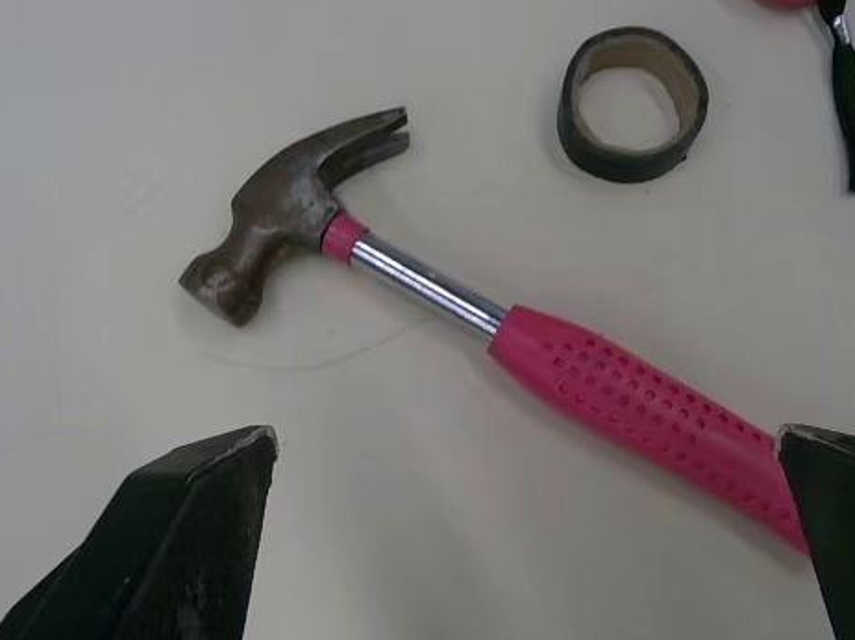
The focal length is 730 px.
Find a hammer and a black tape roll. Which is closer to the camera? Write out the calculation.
Hammer: pixel (602, 385), depth ≈ 18.3 cm
Black tape roll: pixel (619, 49), depth ≈ 21.0 cm
Comparison: 18.3 < 21.0
Closer to the camera: hammer
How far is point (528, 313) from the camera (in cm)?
18.7
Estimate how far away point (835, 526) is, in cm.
8.7
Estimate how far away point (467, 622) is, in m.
0.185
